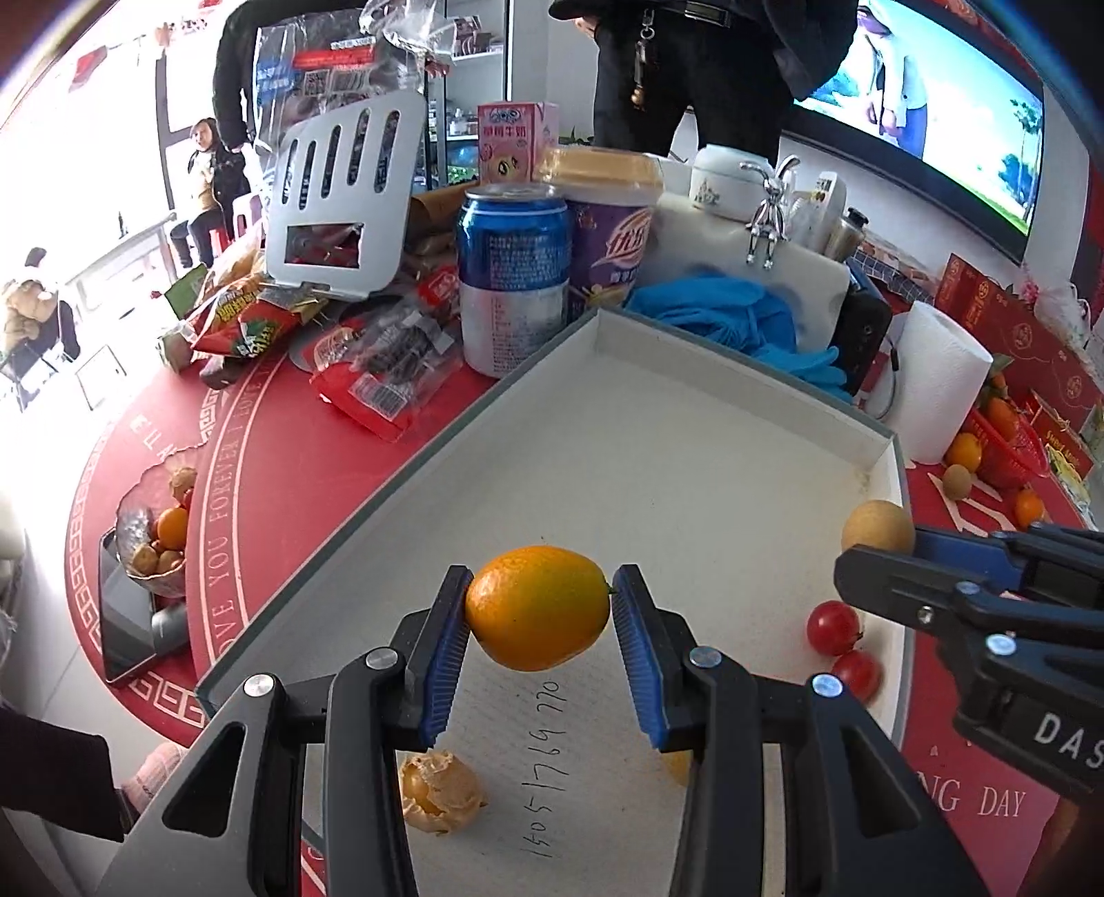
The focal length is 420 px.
On screen, must the papery-husked golden berry move down or up to reach the small oval orange kumquat?
A: down
B: up
B: up

Is the small oval orange kumquat too wide relative to a 5 centimetres gripper opening?
A: Yes
B: No
B: No

